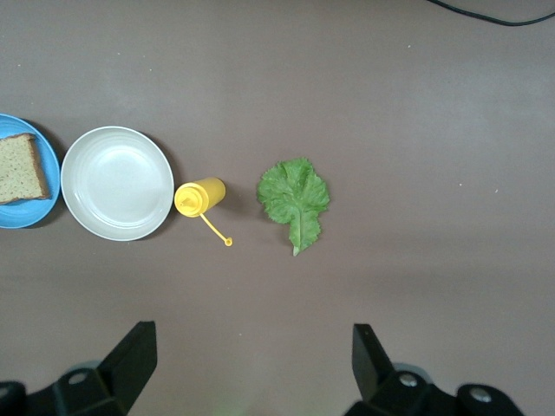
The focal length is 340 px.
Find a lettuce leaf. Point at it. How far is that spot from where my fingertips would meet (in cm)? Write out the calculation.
Where the fingertips would meet: at (257, 331), depth ≈ 16.4 cm
Lettuce leaf: at (291, 192), depth ≈ 57.7 cm
Forward = object depth - fingertip depth = 57.7 - 16.4 = 41.3 cm
Right of the fingertips ≈ 3.1 cm
Down from the fingertips ≈ -8.8 cm
Distance = sqrt(forward^2 + right^2 + down^2) = sqrt(41.3^2 + 3.1^2 + (-8.8)^2) = 42.3 cm
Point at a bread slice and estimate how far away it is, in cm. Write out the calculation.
Position in the image: (22, 175)
Opposite edges: (16, 134), (24, 198)
Size in the image = sqrt((24 - 16)^2 + (198 - 134)^2) = 64 px
True size ≈ 11.1 cm
Depth = focal length * true size / size in the image = 340 * 11.1 / 64 = 59.0 cm
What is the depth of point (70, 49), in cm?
56.1
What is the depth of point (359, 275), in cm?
61.6
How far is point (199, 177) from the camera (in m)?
0.593
